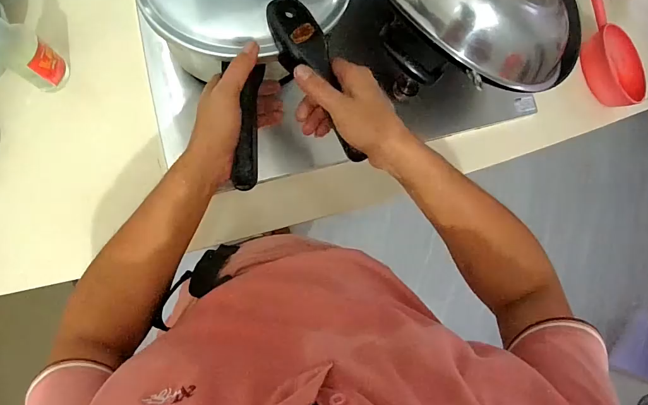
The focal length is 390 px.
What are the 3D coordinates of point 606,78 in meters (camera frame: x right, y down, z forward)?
(0.714, -0.283, 0.733)

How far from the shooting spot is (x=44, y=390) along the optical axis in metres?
0.24

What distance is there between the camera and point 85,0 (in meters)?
0.56

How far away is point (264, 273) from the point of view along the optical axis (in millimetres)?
389

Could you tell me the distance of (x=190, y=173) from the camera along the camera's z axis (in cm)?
36.3

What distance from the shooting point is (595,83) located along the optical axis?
76.2cm

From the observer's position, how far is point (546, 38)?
19.63 inches

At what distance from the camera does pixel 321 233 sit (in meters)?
1.51

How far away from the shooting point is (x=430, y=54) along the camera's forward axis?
0.49 metres

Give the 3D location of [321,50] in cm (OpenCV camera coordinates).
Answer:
(0.1, -16.1, 39.5)

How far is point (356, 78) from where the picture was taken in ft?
1.24

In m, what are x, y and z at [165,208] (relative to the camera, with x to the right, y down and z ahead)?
(-0.152, 0.006, 0.354)
